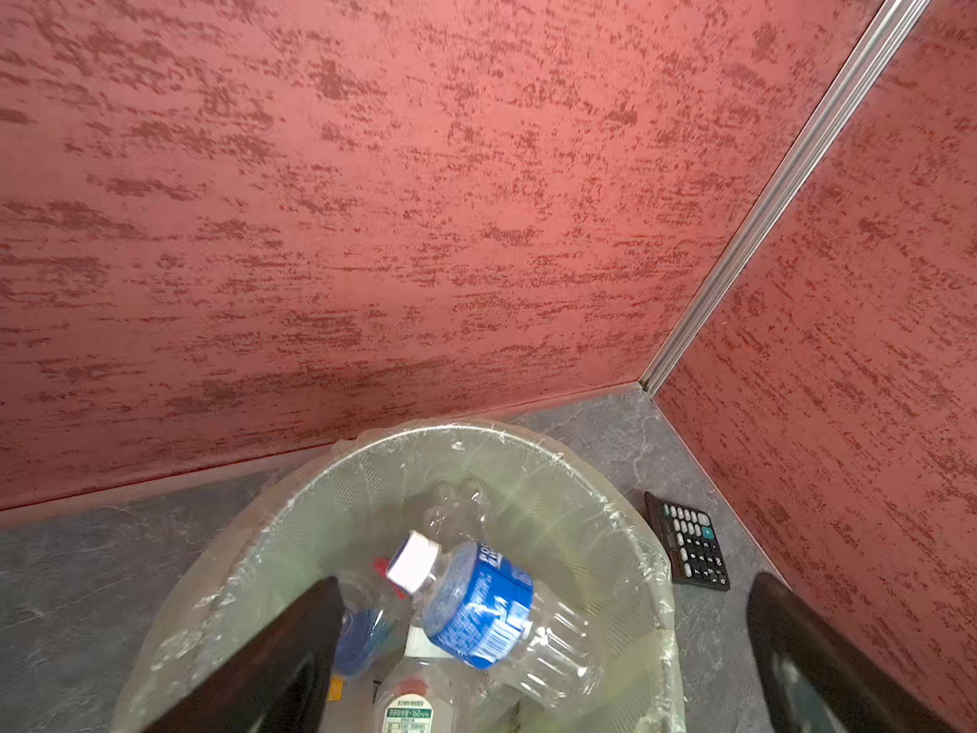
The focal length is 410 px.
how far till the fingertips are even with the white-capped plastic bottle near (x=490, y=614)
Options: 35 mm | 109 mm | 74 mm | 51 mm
109 mm
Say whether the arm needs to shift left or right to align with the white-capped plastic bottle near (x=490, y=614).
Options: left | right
left
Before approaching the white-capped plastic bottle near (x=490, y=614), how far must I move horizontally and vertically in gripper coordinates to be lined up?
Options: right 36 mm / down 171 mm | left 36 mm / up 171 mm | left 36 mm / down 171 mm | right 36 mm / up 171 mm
left 36 mm / down 171 mm
